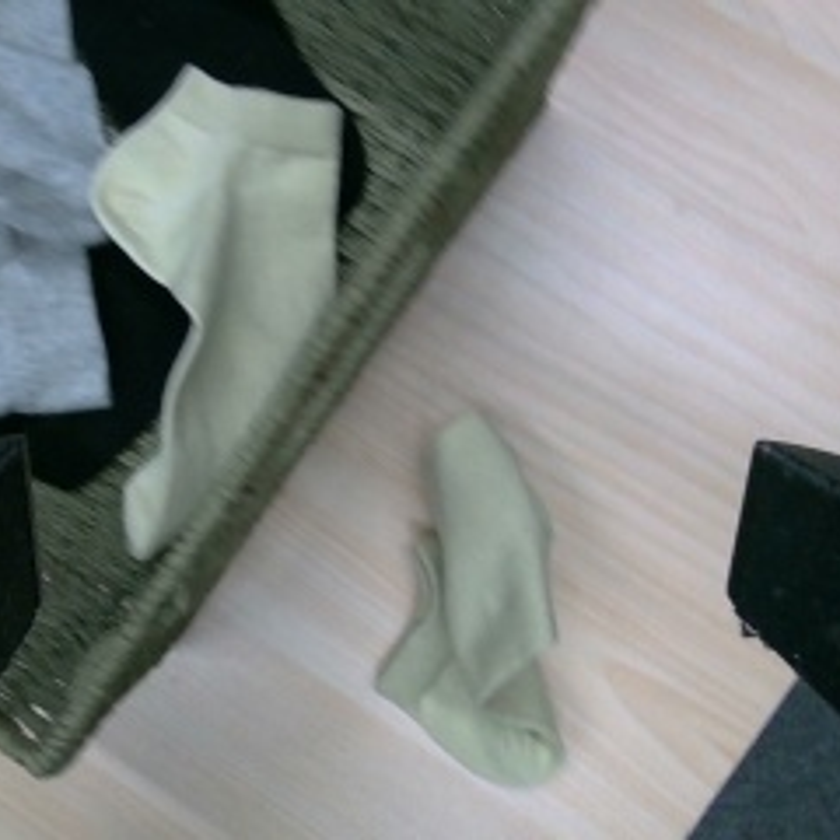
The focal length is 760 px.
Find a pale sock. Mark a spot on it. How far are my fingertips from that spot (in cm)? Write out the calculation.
Where the fingertips would meet: at (377, 464), depth ≈ 11.2 cm
Pale sock: at (460, 673), depth ≈ 28.7 cm
Ahead = object depth - fingertip depth = 28.7 - 11.2 = 17.5 cm
Right of the fingertips ≈ 4.5 cm
Down from the fingertips ≈ 8.9 cm
Straight-line distance = √(ahead² + right² + down²) = √(17.5² + 4.5² + 8.9²) = 20.1 cm
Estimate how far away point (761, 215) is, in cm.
27.5
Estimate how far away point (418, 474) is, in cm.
28.8
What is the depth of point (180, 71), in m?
0.282
